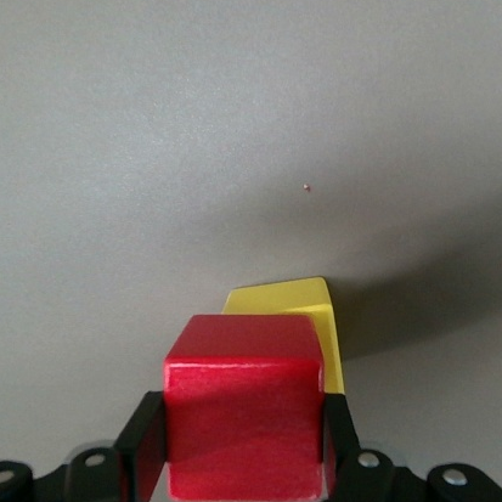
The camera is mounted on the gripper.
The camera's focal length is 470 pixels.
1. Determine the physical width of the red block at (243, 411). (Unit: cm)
Somewhere near 5.0 centimetres.
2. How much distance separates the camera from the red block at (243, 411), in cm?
Estimated at 14.9 centimetres.
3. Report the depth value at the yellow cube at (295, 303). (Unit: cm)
Its depth is about 21.2 centimetres.
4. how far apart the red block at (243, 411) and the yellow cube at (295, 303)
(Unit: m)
Looks like 0.071 metres.
